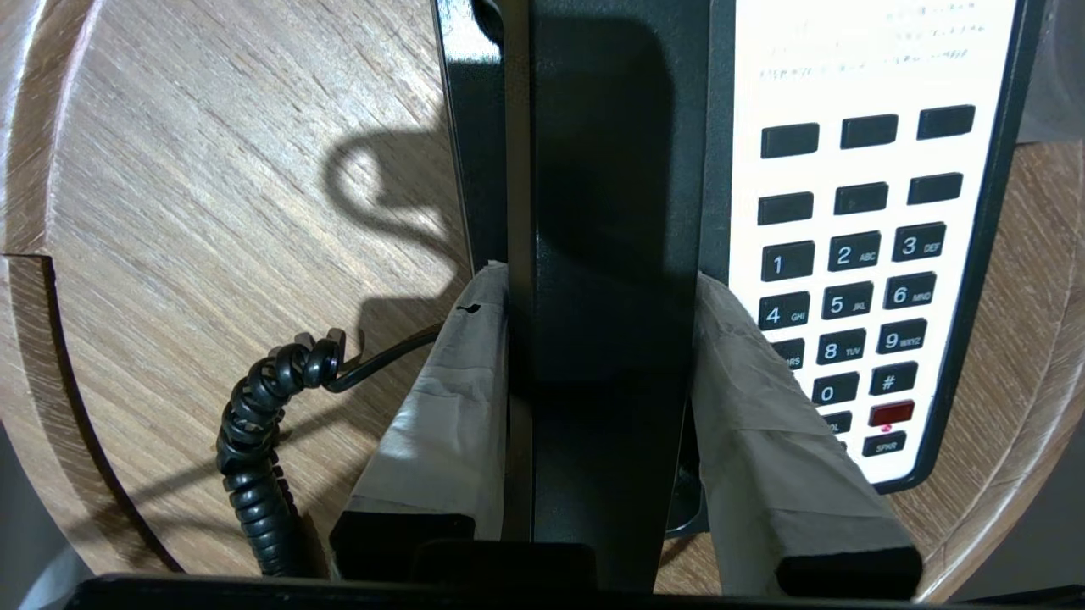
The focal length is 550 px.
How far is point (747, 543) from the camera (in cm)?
8.6
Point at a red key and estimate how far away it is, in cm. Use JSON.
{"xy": [893, 413], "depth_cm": 17.5}
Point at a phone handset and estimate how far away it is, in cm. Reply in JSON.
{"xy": [606, 253], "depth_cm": 11.6}
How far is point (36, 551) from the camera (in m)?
0.216
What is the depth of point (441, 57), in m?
0.158
